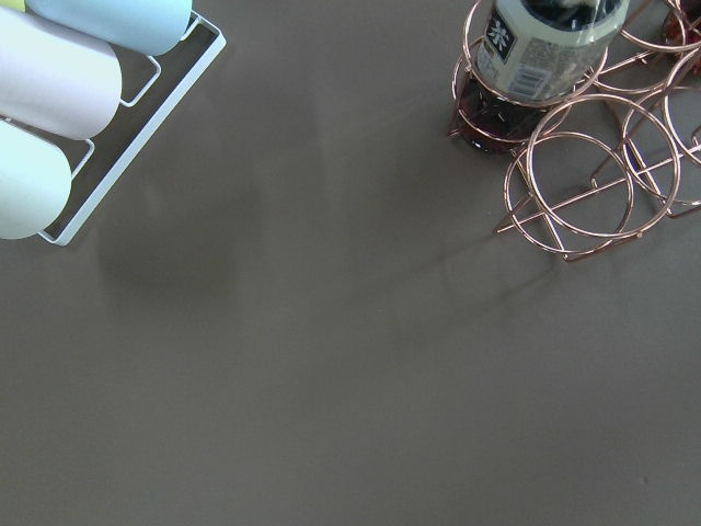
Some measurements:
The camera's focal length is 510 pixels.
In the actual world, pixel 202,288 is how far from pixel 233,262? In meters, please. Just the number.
0.034
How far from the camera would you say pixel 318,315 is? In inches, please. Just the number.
16.3
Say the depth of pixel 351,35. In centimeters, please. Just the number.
44.4
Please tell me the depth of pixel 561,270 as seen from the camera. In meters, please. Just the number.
0.406
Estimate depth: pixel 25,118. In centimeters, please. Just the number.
32.8
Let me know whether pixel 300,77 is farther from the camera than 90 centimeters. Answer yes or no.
No.
